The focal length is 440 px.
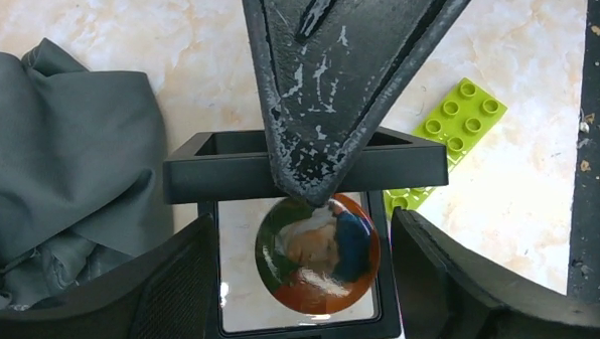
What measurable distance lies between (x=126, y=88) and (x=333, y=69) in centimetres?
22.1

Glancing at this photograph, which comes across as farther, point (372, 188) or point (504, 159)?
point (504, 159)

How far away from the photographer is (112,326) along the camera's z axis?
7.2 centimetres

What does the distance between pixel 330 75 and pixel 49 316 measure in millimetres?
65

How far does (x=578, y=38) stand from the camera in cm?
27.1

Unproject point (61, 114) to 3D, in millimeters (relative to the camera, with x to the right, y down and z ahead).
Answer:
(-143, -33, 262)

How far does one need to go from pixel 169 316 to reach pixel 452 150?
190 mm

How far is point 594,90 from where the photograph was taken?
276 millimetres

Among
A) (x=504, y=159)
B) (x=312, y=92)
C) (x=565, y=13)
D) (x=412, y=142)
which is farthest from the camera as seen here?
(x=565, y=13)

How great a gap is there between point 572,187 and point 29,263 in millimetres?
307

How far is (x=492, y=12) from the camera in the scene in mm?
284

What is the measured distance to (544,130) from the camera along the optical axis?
255mm

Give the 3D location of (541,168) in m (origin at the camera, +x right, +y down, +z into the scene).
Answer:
(0.140, -0.001, 0.247)

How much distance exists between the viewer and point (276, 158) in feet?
0.31

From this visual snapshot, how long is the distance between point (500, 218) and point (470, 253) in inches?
6.03

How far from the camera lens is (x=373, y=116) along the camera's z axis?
0.300 feet

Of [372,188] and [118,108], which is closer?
[372,188]

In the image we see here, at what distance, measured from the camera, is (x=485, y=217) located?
0.796 feet

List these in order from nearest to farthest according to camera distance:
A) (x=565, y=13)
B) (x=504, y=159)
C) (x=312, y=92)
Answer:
(x=312, y=92)
(x=504, y=159)
(x=565, y=13)

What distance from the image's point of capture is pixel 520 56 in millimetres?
271

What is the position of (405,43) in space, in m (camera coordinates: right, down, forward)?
(0.022, -0.026, 0.091)

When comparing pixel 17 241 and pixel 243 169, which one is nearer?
pixel 243 169

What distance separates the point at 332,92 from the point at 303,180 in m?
0.02
